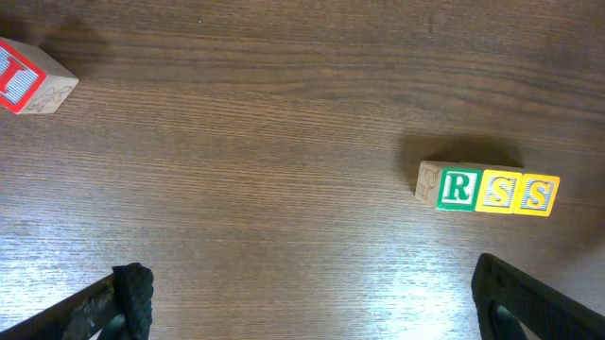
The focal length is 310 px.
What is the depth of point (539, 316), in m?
0.067
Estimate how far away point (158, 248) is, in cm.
22.5
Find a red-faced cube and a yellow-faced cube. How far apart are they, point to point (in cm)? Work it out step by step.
Red-faced cube: pixel (39, 83), depth: about 16.8 cm
Yellow-faced cube: pixel (501, 183), depth: about 21.3 cm
Gap in the image plane: about 29.0 cm
Depth gap = 21.3 - 16.8 = 4.5 cm
Distance = sqrt(gap in the image plane^2 + depth gap^2) = sqrt(29.0^2 + 4.5^2) = 29.3 cm
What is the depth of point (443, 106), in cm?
22.9
